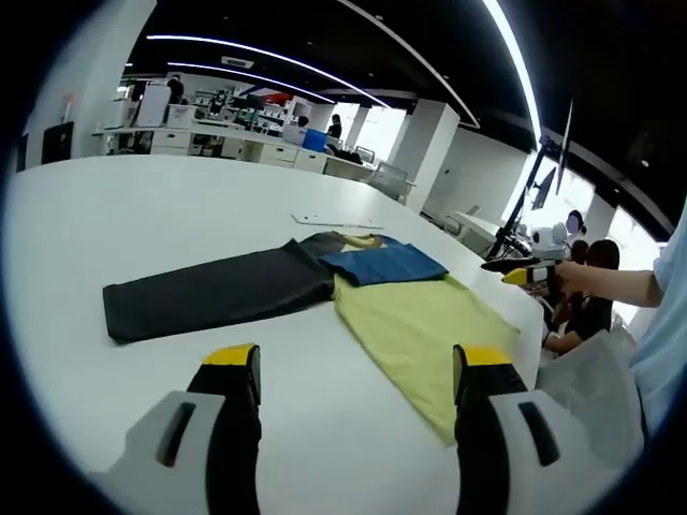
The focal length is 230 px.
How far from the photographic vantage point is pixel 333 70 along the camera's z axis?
414.4cm

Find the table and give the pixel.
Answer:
[129, 215]

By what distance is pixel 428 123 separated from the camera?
3957mm

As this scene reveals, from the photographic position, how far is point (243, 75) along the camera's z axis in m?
4.581

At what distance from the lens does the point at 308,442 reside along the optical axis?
130 millimetres

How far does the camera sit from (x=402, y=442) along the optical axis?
150 mm

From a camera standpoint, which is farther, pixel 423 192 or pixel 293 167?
pixel 423 192

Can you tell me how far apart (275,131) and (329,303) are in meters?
6.276

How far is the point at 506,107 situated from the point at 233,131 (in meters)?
4.326

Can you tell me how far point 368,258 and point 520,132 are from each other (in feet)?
16.580

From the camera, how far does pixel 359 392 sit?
0.192 metres

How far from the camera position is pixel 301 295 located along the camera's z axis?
28.1 centimetres

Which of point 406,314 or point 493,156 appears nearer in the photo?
point 406,314

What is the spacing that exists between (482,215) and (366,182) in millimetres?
3048

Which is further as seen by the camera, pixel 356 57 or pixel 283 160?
pixel 356 57

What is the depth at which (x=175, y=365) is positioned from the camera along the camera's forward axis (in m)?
0.134

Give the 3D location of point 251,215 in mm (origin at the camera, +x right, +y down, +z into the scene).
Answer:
(-217, -78, 440)

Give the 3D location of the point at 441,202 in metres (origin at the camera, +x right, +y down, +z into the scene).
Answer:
(2.129, -1.217, 5.155)
